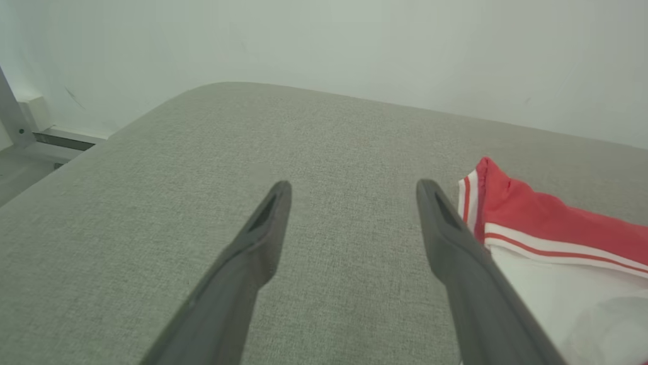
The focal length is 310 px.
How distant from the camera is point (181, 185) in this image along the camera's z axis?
0.268 meters

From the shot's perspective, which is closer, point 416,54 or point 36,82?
point 416,54

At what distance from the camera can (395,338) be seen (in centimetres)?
17.2

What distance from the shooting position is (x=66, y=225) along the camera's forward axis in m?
0.237

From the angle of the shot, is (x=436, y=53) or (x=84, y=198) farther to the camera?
(x=436, y=53)

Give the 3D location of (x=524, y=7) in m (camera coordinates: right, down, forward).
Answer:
(0.339, -0.299, 0.477)

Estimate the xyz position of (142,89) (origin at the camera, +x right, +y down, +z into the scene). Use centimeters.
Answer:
(-41.1, -21.0, 71.3)

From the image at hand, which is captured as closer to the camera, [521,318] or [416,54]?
[521,318]

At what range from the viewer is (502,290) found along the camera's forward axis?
0.210 feet

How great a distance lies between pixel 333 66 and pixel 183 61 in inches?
12.53

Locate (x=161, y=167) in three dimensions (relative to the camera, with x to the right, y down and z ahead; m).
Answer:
(-0.148, -0.014, 0.290)

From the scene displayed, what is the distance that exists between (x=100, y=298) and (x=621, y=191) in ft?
1.497

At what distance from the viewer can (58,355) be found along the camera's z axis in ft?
0.548

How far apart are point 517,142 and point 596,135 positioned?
37.9 centimetres

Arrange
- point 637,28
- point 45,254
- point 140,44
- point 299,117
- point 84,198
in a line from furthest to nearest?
point 140,44
point 637,28
point 299,117
point 84,198
point 45,254

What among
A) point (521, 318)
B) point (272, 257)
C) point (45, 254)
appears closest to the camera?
point (521, 318)

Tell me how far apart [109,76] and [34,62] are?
0.193 meters

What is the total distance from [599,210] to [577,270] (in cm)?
11.2

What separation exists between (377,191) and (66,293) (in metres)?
0.224

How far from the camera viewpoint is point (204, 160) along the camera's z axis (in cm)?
29.5

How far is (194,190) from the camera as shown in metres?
0.262

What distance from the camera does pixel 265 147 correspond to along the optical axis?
314 mm

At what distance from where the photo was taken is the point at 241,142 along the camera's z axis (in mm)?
323
